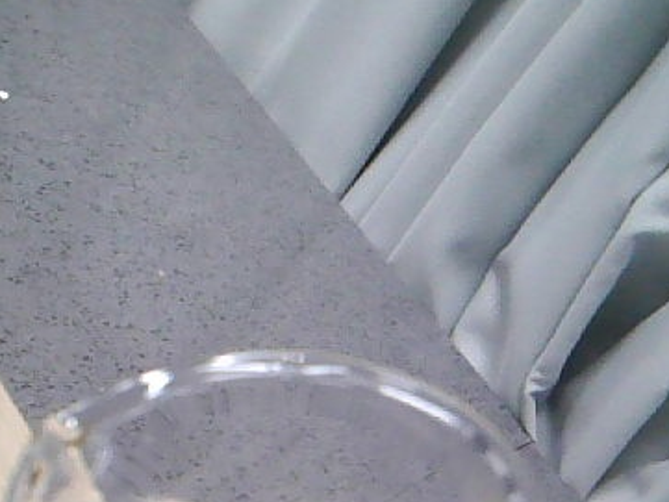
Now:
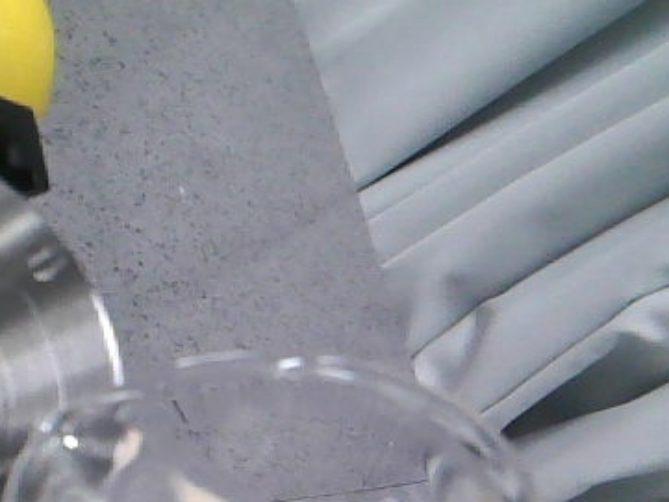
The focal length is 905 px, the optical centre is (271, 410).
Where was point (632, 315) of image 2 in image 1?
[639, 214]
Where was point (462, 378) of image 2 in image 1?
[505, 336]
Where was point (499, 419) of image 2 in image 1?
[553, 363]
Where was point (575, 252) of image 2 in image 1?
[564, 174]
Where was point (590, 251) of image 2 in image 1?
[577, 167]
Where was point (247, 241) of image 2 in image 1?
[241, 292]
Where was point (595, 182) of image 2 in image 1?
[555, 101]
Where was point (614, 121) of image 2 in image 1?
[549, 36]
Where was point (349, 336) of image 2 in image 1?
[375, 340]
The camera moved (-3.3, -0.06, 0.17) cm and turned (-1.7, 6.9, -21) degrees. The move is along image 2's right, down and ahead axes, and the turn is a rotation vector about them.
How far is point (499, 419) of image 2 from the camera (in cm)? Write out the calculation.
Match in image 1: (553, 363)
Lens distortion: small
Without the rotation = (553, 363) rotated by (1.7, -6.9, 21) degrees = (443, 420)
Parallax in x = 443 - 499 = -56 px
Pixels from centre = 443 - 271 = 172 px
Depth = (focal length * move right - pixels from centre * move ahead) / parallax = (905 * (-3.3) - 172 * 0.17) / (-56) = (-2986.5 - 29.24) / (-56) = -3015.74 / (-56) = 53.9 cm
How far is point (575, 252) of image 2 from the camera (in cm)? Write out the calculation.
Match in image 1: (564, 174)
Lens distortion: small
Without the rotation = (564, 174) rotated by (1.7, -6.9, 21) degrees = (518, 253)
Parallax in x = 518 - 575 = -57 px
Pixels from centre = 518 - 271 = 247 px
Depth = (focal length * move right - pixels from centre * move ahead) / parallax = (905 * (-3.3) - 247 * 0.17) / (-57) = (-2986.5 - 41.99) / (-57) = -3028.49 / (-57) = 53.1 cm
